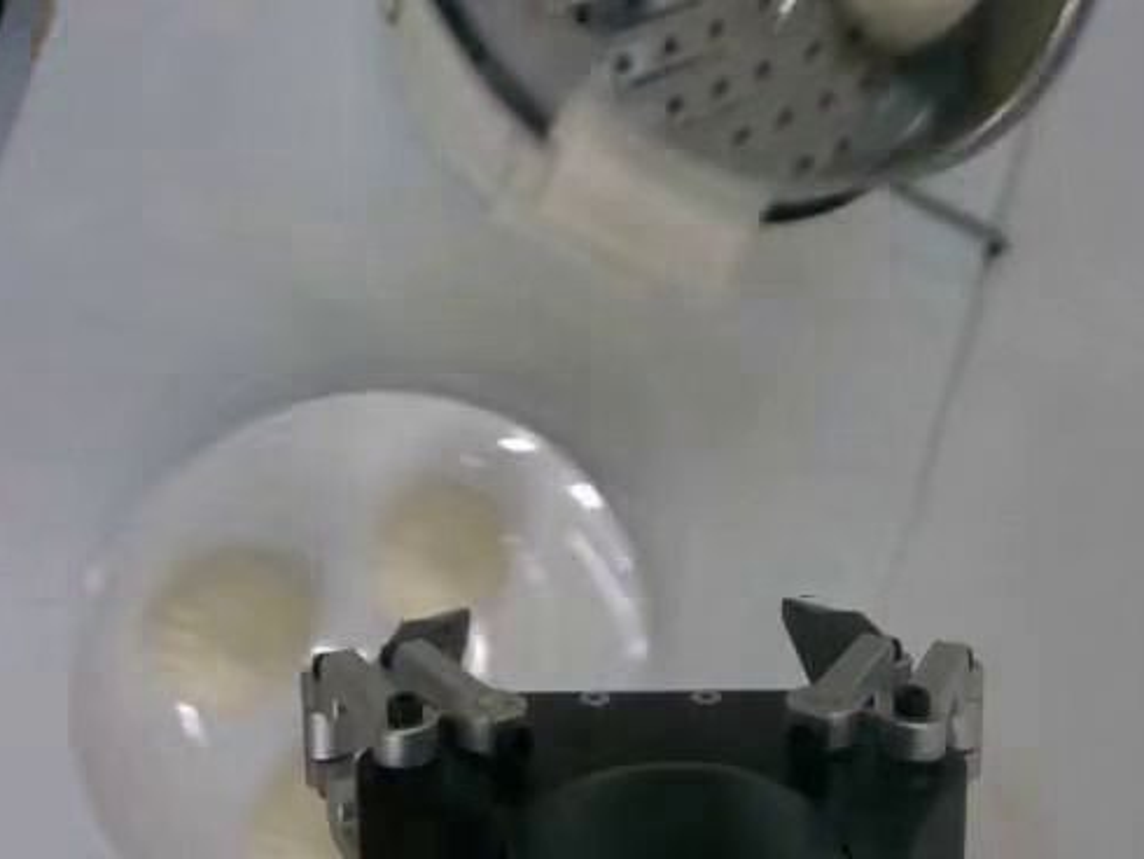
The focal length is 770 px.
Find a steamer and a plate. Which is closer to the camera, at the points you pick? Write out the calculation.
Steamer: pixel (778, 106), depth ≈ 34.8 cm
Plate: pixel (547, 500), depth ≈ 45.2 cm
Compare the depths: 34.8 < 45.2
Closer: steamer
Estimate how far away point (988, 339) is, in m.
0.571
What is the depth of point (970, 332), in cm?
56.6
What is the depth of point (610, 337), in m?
0.477
